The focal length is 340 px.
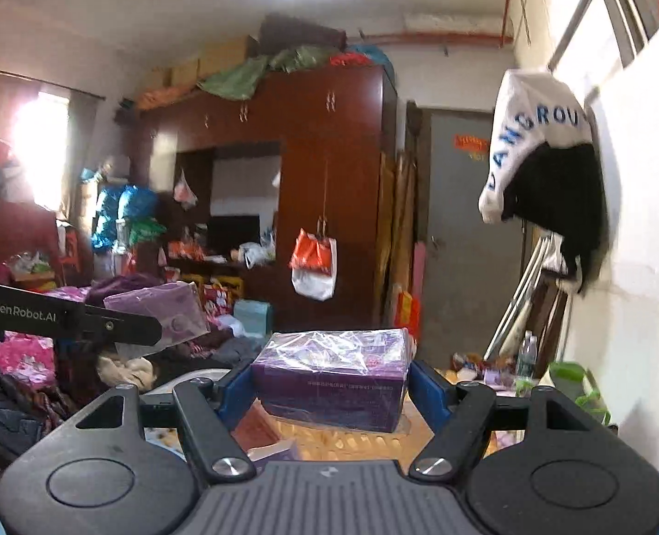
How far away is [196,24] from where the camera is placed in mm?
2648

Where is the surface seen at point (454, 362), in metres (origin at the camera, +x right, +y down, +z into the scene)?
(0.601, 0.456, 1.542)

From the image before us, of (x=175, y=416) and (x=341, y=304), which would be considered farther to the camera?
(x=341, y=304)

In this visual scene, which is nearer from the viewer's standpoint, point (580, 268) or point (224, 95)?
point (580, 268)

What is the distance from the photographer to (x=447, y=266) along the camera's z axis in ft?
8.188

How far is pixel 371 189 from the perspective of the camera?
2.340 metres

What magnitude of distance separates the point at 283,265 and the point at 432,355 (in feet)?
4.365

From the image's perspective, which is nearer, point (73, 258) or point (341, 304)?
point (341, 304)

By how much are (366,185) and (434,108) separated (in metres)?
1.019

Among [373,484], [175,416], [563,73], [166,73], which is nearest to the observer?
[373,484]

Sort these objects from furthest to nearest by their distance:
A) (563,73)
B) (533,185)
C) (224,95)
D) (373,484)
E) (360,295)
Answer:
(224,95) > (360,295) > (563,73) > (533,185) > (373,484)

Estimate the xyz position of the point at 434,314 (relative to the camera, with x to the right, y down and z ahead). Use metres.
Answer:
(0.796, 0.353, 2.532)

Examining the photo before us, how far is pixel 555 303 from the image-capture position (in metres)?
1.266

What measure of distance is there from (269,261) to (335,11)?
2.394 metres

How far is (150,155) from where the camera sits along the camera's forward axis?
3094 mm

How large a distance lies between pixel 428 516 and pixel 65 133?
160.27 inches

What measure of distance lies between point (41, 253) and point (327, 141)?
262.1 centimetres

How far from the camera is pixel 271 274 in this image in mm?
2627

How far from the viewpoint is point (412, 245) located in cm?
263.6

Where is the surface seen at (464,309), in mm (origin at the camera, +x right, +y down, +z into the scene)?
(1017, 312, 2450)

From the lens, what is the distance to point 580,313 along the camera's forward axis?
1.068 metres

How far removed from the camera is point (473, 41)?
7.685ft

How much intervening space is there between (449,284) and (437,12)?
244.0 cm
